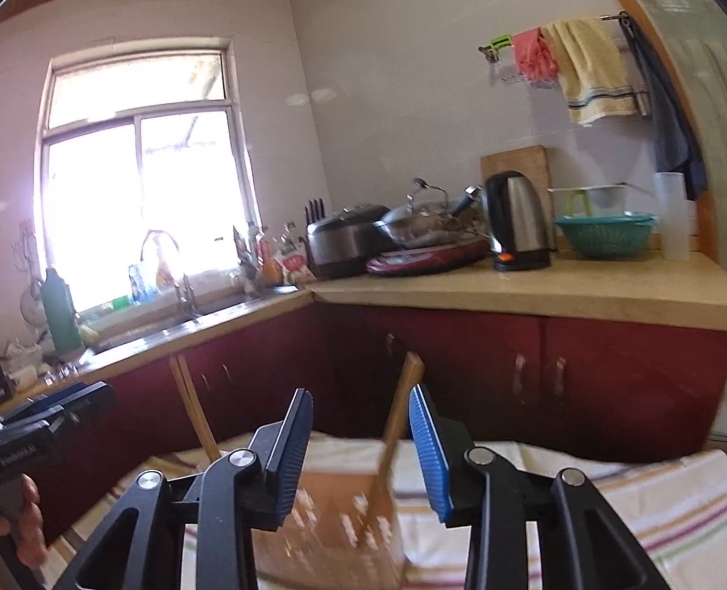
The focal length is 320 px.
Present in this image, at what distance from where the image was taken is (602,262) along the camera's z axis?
59.9 centimetres

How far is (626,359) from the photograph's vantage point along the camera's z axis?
0.378 meters

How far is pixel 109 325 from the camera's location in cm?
101.8

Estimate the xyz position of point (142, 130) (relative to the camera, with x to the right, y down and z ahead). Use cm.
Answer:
(-110.7, -86.4, 116.6)

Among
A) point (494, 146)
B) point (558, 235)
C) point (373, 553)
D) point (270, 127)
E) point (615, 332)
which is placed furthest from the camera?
point (270, 127)

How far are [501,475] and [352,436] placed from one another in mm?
1125

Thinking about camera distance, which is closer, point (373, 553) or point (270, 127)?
point (373, 553)

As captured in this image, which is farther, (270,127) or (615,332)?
(270,127)

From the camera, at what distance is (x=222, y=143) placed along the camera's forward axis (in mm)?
1470

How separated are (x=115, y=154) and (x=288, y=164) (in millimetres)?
950

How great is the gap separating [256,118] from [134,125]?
26.23 inches

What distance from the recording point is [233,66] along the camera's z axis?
1.365 metres

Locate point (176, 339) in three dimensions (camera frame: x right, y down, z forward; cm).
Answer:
(-49.2, 10.9, 72.7)

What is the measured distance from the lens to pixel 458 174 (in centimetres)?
113.3

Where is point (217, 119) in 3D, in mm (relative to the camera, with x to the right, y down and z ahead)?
(-796, -993, 1439)

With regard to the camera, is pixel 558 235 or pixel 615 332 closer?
pixel 615 332

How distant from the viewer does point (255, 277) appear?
1339mm

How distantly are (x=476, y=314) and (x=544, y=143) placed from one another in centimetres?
71.3

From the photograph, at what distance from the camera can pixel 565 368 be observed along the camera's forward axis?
0.469m

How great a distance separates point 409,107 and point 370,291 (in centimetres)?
91.6

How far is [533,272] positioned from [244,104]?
1619mm

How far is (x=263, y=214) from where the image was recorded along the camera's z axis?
152.3 cm

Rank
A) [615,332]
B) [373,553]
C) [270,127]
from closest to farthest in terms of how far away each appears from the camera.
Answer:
[373,553] → [615,332] → [270,127]
